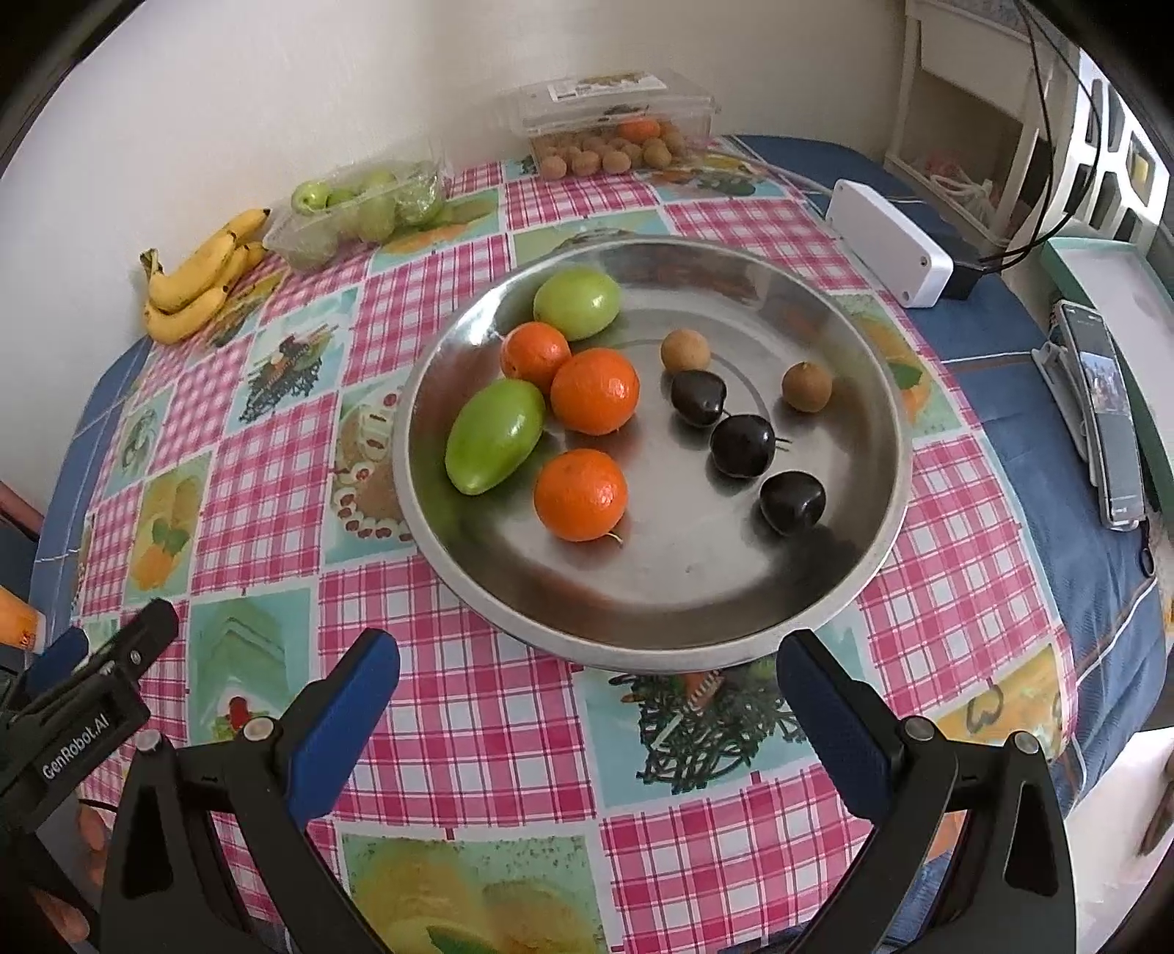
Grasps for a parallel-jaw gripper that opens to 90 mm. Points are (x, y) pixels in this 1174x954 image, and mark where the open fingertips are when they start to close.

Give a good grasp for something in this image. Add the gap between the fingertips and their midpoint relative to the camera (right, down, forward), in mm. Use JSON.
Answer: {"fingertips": [[517, 528], [650, 488]], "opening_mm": 60, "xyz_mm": [0, 2, 191]}

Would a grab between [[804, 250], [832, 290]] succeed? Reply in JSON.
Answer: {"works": false, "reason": "misses"}

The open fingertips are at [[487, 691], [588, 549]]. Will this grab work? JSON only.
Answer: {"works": true}

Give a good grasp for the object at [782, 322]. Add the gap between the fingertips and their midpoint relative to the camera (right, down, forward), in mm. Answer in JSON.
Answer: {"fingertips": [[663, 586], [669, 715]], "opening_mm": 50, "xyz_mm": [31, 55, 161]}

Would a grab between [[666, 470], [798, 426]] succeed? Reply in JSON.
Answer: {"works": true}

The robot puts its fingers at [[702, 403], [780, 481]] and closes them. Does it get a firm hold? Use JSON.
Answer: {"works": false, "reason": "blocked"}

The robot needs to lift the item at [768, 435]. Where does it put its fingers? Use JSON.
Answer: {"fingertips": [[688, 454], [790, 459]]}

